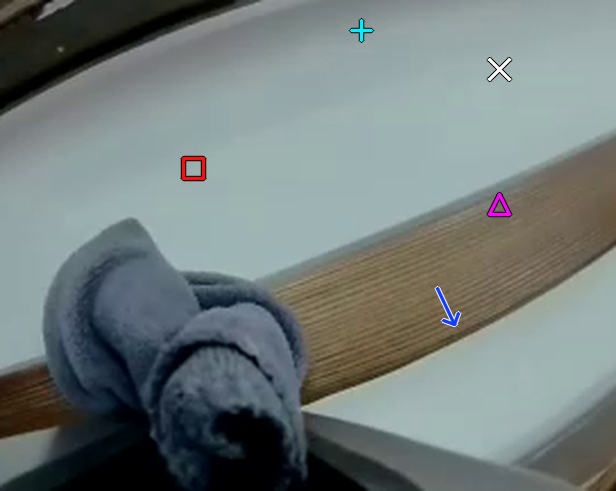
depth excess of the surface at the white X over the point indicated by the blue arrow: 9.3 cm.
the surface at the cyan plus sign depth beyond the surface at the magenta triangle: 7.8 cm.
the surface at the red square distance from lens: 19.6 cm.
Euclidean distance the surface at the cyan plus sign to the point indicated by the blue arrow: 19.3 cm.
